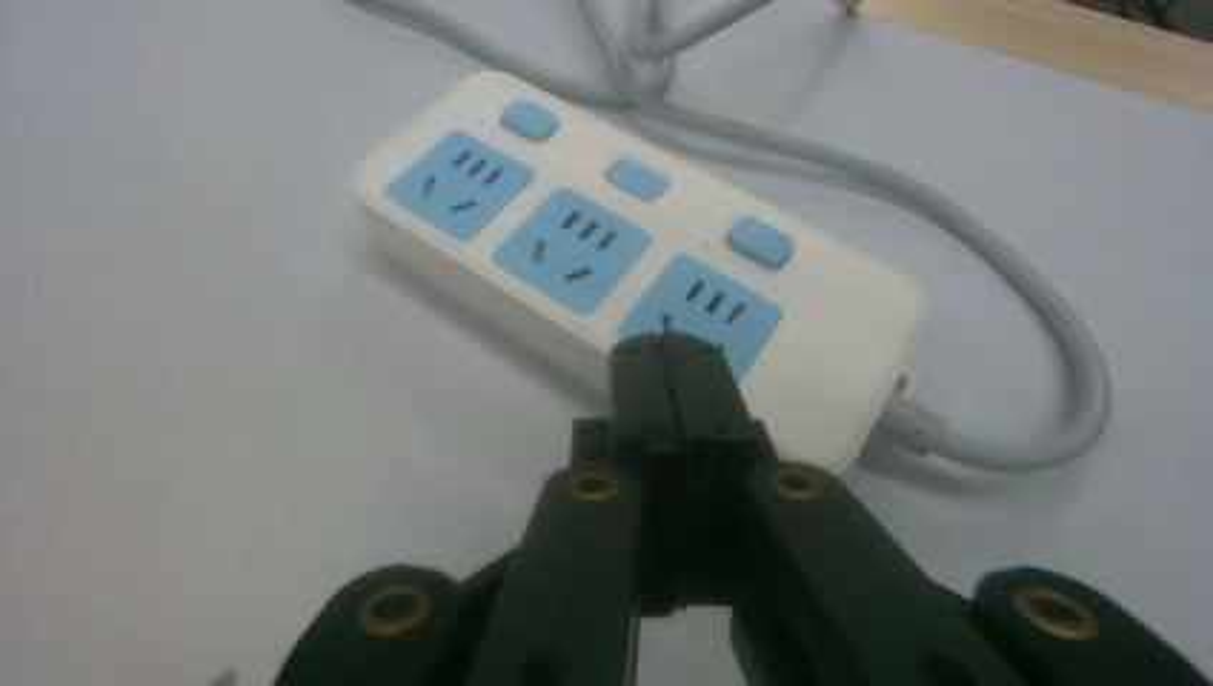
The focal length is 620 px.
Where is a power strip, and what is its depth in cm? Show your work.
Location: (596, 244)
Edges: (380, 145), (887, 398)
Size in the image = sqrt((887 - 380)**2 + (398 - 145)**2) = 567 px
Real size ~ 16.6 cm
Distance from the camera = focal length * real size / size in the image = 620 * 16.6 / 567 = 18.2 cm
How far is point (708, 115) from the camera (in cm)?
22.7
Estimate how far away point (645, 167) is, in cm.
19.2
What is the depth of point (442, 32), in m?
0.266
